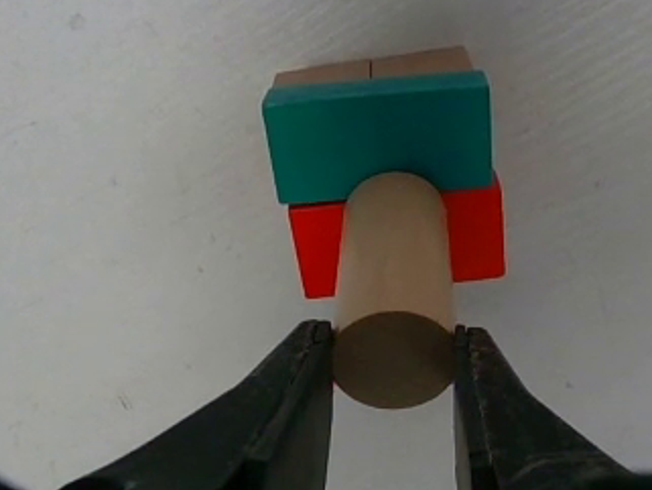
<question>Cutting away the image from the top down, is the short tan cylinder seen at (395,318) gone before the teal block seen at (338,135)?</question>
<answer>no</answer>
<question>Should the camera swing left or right to carry the red block seen at (476,226) away from the centre of the view?</question>
<answer>left</answer>
<question>Would a hand coming straight in from the left edge of the frame pass the teal block seen at (338,135)'s horizontal position before reaching the red block seen at (476,226)'s?</question>
<answer>yes</answer>
